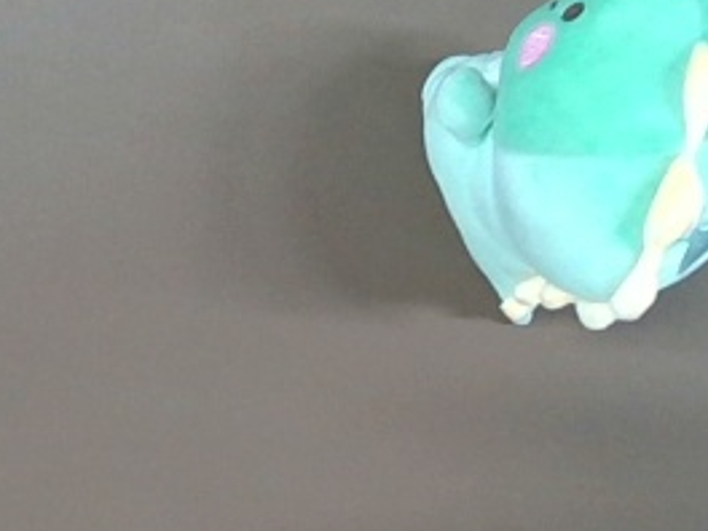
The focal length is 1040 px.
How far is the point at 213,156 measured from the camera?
1.757 ft

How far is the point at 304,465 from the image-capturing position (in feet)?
1.84

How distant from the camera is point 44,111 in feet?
1.72

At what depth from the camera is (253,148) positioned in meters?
0.54

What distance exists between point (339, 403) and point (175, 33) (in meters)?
0.21

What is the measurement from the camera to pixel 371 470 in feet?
1.85

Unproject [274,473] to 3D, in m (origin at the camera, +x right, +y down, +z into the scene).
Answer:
(-0.043, 0.113, 0.559)

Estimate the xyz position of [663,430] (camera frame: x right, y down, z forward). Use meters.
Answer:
(0.164, 0.090, 0.577)

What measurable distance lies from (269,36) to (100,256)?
0.14 m

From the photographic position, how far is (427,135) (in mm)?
508

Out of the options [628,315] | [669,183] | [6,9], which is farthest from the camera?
[6,9]

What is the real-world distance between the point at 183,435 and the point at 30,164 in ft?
0.54

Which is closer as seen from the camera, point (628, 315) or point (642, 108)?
point (642, 108)

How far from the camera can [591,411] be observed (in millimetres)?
572

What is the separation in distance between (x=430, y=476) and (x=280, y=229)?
15.7cm

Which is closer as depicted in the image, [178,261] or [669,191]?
[669,191]

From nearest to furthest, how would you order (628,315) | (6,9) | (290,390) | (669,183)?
(669,183) → (628,315) → (6,9) → (290,390)

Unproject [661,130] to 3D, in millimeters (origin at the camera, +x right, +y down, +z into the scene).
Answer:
(101, -44, 372)

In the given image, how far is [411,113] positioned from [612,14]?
170mm

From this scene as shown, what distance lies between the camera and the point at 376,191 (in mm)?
546

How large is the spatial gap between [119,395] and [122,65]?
171 mm

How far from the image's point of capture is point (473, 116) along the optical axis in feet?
1.49

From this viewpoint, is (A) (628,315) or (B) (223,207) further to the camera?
(B) (223,207)
